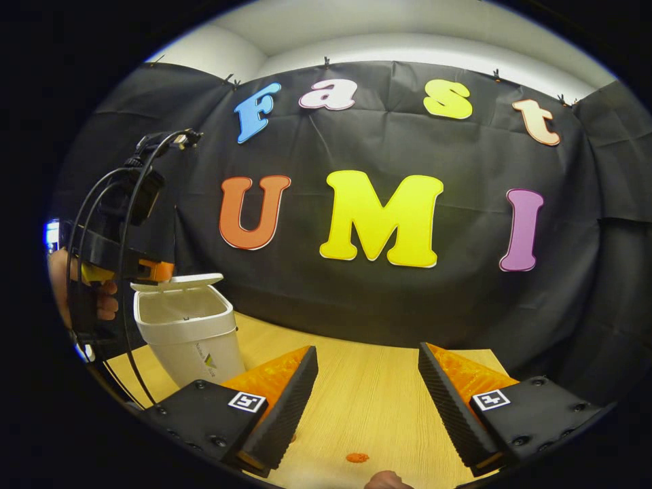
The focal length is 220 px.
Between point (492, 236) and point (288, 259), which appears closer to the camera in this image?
point (492, 236)

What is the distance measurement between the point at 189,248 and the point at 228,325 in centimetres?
58.6

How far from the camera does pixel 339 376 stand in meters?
0.481

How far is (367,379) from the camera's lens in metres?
0.468

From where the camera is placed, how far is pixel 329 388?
0.431 metres

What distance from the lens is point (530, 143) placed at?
1.437 ft

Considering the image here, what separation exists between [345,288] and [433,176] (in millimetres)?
474

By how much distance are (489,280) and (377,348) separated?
44.6 centimetres

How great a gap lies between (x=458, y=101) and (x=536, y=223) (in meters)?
0.605

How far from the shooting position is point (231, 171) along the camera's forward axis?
0.775m

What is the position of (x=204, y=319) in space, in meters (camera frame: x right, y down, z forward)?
(-0.203, 0.130, 0.292)

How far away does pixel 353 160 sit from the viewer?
646 millimetres

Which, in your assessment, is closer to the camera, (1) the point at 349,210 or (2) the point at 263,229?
(1) the point at 349,210

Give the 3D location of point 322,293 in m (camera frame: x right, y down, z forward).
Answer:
(-0.013, 0.173, 0.670)

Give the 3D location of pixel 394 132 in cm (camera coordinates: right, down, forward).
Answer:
(20.9, -43.8, 61.8)

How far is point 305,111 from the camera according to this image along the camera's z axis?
28.23 inches

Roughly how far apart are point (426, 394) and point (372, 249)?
49.0 centimetres

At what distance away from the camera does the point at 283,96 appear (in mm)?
743

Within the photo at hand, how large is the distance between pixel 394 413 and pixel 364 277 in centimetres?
43.7

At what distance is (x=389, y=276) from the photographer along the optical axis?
0.601m

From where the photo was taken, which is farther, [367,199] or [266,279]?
[266,279]
